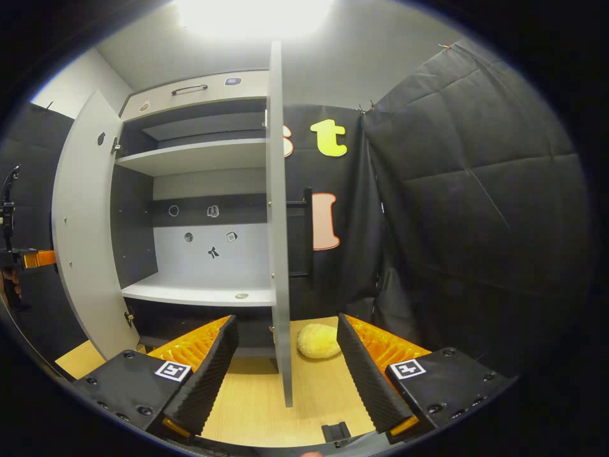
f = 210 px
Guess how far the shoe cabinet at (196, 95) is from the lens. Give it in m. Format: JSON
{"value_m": 0.38}
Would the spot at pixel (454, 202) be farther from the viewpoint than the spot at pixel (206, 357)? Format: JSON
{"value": true}
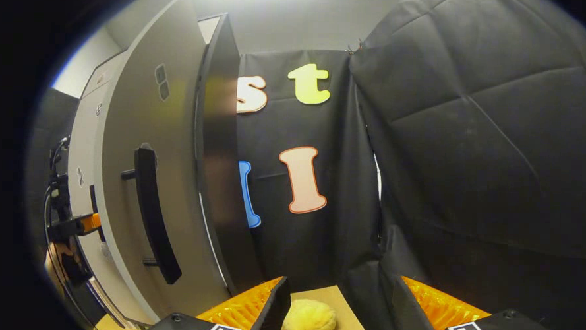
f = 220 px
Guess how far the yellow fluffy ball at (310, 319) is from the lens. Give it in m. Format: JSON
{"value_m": 0.44}
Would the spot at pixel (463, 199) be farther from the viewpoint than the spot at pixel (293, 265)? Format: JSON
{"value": false}
